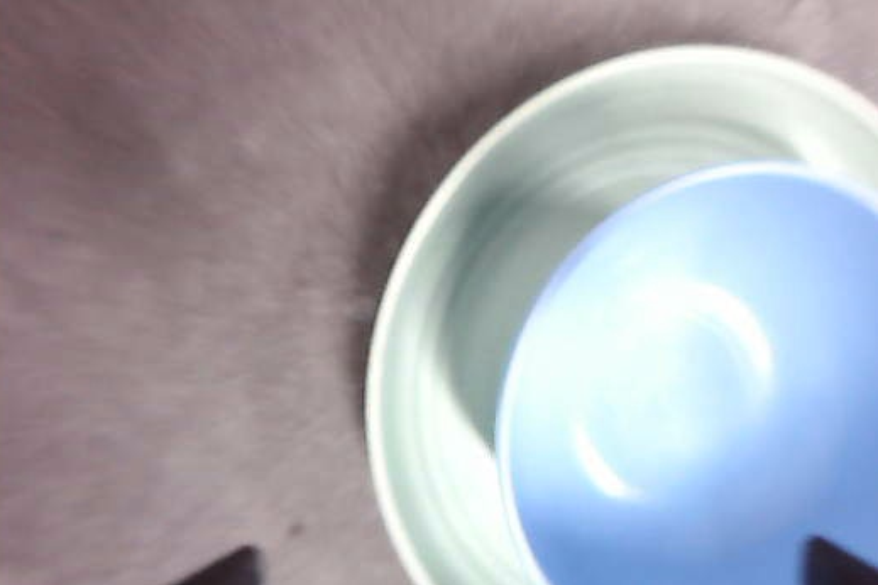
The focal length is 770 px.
what sideways direction should the green plate seen at (x=642, y=119) move in to be centred in the image horizontally?
left
What camera-frame translation would place the blue bowl seen at (x=738, y=377) exactly where the green plate seen at (x=642, y=119) is (left/right, up/down, forward/back)? I need it in centimetres. Count right and up and forward as positive.
(-3.6, 7.7, -2.8)
